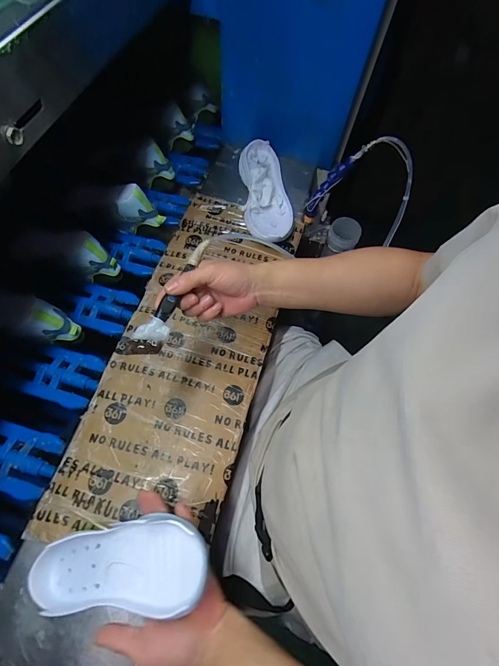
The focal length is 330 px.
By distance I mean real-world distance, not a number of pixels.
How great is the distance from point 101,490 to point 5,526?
34.6 cm

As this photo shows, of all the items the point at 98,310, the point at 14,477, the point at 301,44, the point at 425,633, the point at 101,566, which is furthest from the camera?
the point at 301,44

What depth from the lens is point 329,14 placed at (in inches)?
24.28

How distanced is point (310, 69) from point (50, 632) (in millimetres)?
1184

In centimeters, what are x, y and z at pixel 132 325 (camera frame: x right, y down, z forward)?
(-20.6, -1.4, 57.6)

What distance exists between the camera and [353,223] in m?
0.77

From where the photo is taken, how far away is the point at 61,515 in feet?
1.51

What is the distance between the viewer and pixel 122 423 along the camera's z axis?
510 millimetres

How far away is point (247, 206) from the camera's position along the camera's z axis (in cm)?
67.3

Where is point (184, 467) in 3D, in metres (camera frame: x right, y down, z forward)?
(-0.096, 0.197, 0.491)

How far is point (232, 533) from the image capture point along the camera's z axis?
0.52 metres

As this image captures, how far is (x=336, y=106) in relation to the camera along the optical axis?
102.1cm

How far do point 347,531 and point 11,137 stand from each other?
43.5 centimetres

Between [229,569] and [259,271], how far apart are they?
0.44 m

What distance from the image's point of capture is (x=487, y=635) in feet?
0.45

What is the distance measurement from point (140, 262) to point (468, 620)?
0.68 meters

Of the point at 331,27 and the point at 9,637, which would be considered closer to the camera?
the point at 9,637

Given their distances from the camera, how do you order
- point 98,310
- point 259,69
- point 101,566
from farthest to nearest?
point 259,69 > point 98,310 > point 101,566

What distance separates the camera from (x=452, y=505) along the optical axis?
16.1 cm

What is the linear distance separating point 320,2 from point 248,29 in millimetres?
187

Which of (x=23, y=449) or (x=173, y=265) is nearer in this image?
(x=23, y=449)

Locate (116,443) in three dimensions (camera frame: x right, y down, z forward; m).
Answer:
(-0.200, 0.165, 0.499)

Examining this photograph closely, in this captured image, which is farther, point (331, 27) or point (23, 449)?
point (331, 27)
